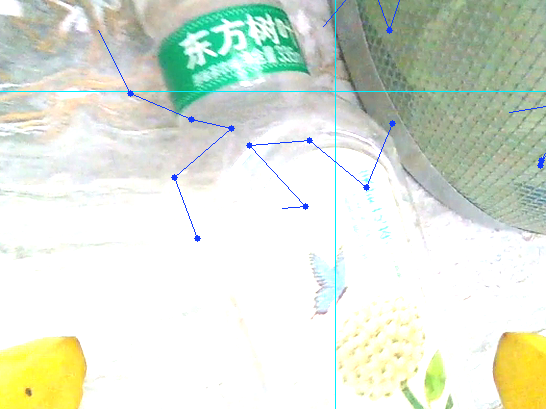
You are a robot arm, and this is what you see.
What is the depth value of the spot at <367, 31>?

142 mm.

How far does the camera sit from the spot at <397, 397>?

91 mm.

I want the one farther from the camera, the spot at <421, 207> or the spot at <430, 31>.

The spot at <421, 207>.

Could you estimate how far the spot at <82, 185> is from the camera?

126 mm.

